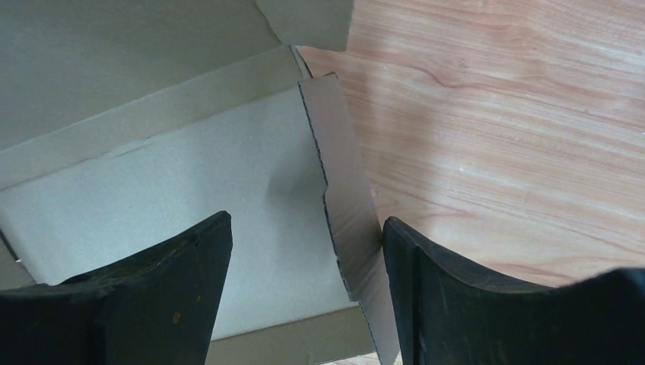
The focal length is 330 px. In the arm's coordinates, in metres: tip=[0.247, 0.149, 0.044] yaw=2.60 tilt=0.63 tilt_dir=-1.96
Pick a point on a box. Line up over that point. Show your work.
Box: pixel (173, 122)
Going straight down, the gripper lands at: (315, 200)
Gap right in the image ≈ -0.073 m
Gap up in the image ≈ 0.042 m
Image right, in the arm's axes = (cos(yaw), sin(yaw)) = (cos(2.60), sin(2.60)) = (-0.857, 0.516)
Image up, in the arm's axes = (-sin(yaw), cos(yaw)) = (-0.516, -0.857)
Move = gap right × image right + gap up × image up = -0.073 × (-0.857, 0.516) + 0.042 × (-0.516, -0.857) = (0.041, -0.074) m
Goal = tip + move = (0.247, 0.149) + (0.041, -0.074) = (0.288, 0.075) m
Length of the move = √(0.041² + (-0.074)²) = 0.085 m
Lined up before the move (within 0.02 m)? 0.085 ≥ 0.02, so no
